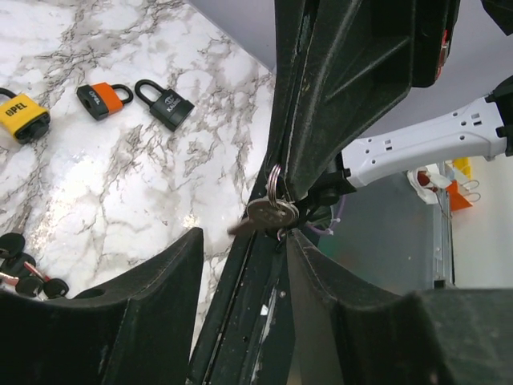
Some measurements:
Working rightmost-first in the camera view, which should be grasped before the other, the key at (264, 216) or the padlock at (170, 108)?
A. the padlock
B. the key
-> B
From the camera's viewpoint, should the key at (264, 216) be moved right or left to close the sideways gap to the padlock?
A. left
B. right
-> A
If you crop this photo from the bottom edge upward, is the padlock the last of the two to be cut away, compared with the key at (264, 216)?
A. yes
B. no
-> A
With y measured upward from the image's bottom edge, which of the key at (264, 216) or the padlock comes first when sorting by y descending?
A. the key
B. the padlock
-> B
